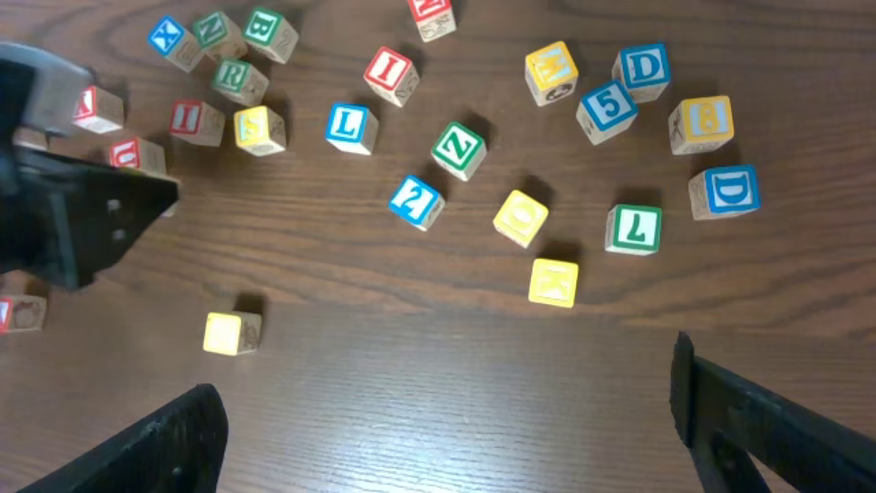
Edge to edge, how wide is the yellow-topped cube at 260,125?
~3.8 cm
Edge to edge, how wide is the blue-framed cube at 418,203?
~3.6 cm
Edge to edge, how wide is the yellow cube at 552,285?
~3.0 cm
